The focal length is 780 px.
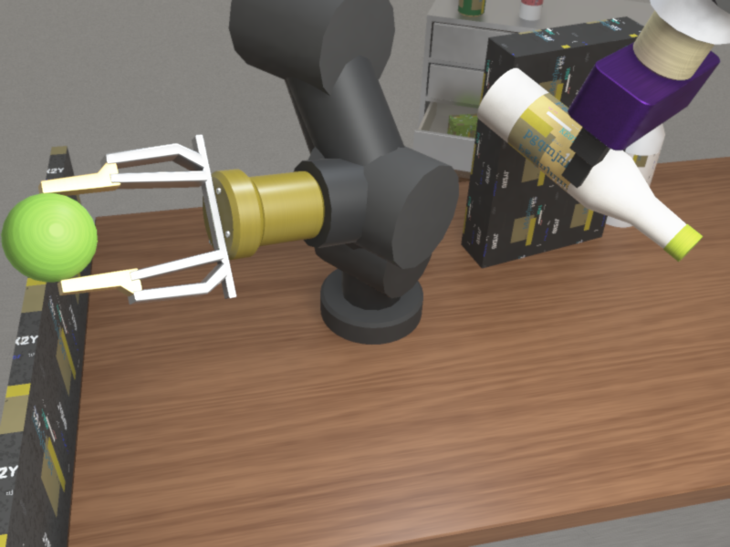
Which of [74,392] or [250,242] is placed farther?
[74,392]

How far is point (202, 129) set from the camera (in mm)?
2857

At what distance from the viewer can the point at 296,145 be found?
278.4 centimetres

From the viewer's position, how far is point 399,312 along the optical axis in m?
0.921

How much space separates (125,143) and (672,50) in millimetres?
2437

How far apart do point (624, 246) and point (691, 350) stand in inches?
8.18

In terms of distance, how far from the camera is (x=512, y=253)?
1.052 m

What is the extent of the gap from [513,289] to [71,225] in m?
0.629

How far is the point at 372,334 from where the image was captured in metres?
0.910

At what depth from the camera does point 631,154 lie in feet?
3.470

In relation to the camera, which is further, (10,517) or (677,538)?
(677,538)

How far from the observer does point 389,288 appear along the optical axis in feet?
2.851

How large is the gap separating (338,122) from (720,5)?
0.961 ft

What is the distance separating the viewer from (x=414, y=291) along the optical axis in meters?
0.952

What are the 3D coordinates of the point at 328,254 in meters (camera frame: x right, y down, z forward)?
(-0.041, -0.021, 0.894)

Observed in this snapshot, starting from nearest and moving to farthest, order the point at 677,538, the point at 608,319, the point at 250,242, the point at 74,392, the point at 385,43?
the point at 250,242 → the point at 385,43 → the point at 74,392 → the point at 608,319 → the point at 677,538

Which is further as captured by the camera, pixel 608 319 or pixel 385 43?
pixel 608 319

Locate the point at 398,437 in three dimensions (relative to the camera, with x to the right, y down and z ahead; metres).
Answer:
(0.035, 0.173, 0.820)

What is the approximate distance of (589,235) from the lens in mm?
1096

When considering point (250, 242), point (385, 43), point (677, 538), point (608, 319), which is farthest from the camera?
point (677, 538)

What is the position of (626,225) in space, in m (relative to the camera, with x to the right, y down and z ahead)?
(0.379, -0.069, 1.129)

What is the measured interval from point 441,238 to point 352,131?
130mm

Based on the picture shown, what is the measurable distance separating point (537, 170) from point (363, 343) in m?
0.309
